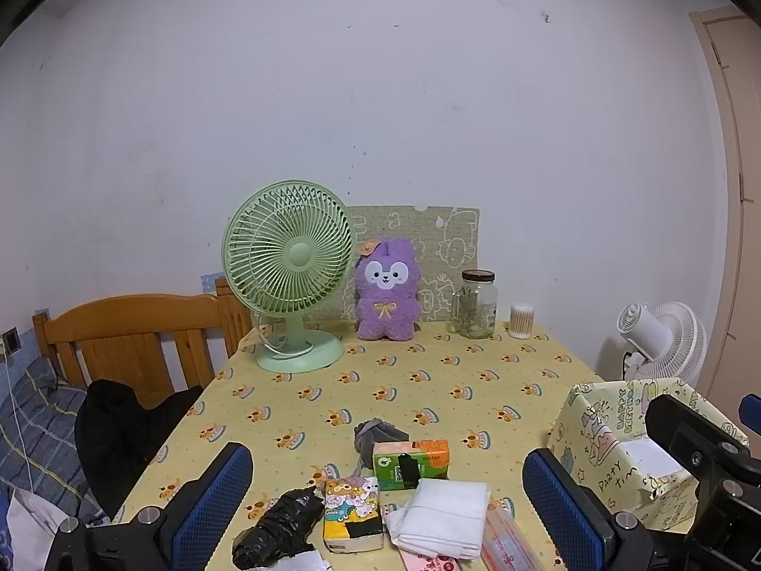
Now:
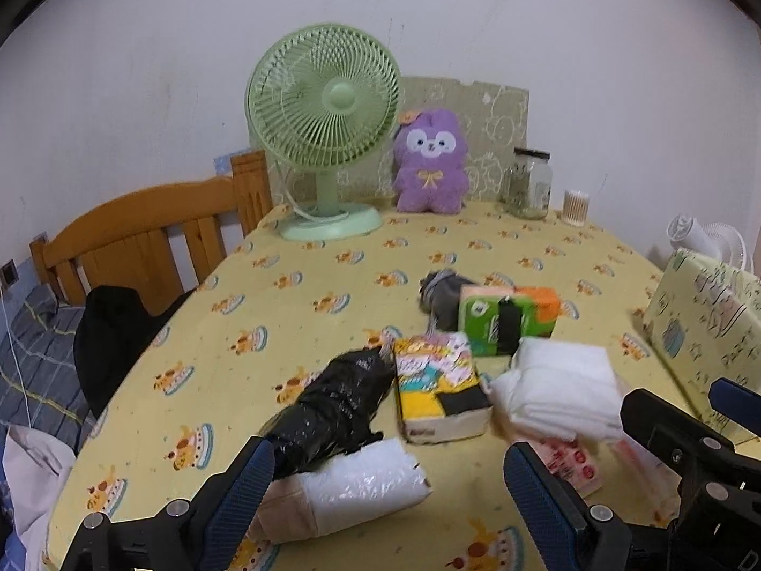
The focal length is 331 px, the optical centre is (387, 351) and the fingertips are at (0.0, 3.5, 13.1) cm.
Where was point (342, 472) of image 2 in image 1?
[283, 568]
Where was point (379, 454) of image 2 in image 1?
[306, 559]
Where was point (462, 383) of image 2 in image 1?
[366, 516]
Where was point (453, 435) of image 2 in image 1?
[359, 549]
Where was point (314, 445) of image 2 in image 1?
[266, 552]
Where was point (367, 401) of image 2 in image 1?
[303, 525]
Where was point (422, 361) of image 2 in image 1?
[341, 499]
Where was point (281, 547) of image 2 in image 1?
out of view
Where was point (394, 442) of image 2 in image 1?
[316, 552]
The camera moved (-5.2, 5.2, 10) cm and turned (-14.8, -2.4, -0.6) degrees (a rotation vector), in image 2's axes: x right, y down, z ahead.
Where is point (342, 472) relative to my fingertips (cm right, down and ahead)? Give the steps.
Same point in image 1: (283, 568)
Lens distortion: too large to triangulate
Depth ≈ 15.1 cm
Right of the camera ≈ -2.2 cm
Down from the camera ≈ 5.8 cm
Offset = (right, down, depth) - fingertips = (-2.2, 5.8, 15.1) - (0.0, 3.5, 13.1) = (-2.2, 2.3, 2.0) cm
Between the fingers? no
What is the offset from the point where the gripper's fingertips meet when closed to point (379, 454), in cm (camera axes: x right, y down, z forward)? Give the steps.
Same point in image 1: (306, 559)
Lens distortion: too large to triangulate
Depth ≈ 15.9 cm
Right of the camera ≈ -0.4 cm
Down from the camera ≈ 5.1 cm
Offset = (right, down, depth) - fingertips = (-0.4, 5.1, 15.9) - (0.0, 3.5, 13.1) = (-0.4, 1.6, 2.8) cm
Between the fingers? no
